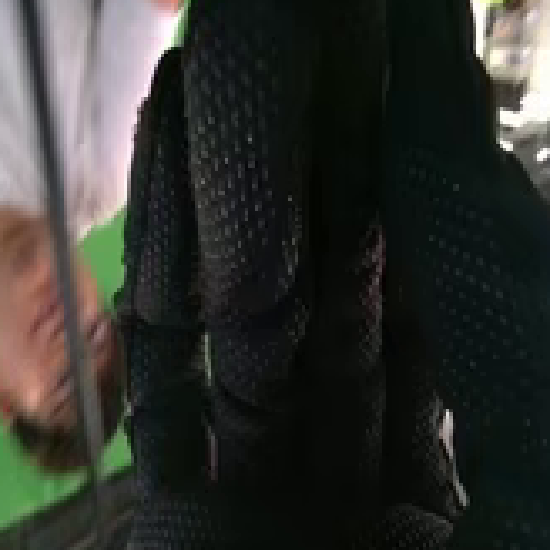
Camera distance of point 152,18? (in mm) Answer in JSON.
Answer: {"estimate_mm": 549}
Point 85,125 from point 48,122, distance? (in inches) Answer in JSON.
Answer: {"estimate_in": 12.6}
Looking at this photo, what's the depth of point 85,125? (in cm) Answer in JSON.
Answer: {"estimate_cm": 60.0}
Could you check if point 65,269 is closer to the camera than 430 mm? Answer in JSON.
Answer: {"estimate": true}
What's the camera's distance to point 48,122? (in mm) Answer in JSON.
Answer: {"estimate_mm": 308}
